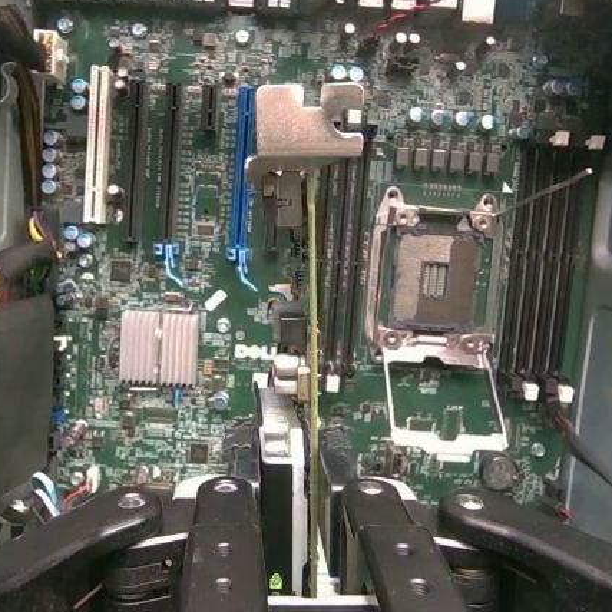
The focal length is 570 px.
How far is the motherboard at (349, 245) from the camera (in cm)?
33.1
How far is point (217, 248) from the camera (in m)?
0.328
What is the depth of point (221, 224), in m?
0.327
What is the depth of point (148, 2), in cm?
31.0
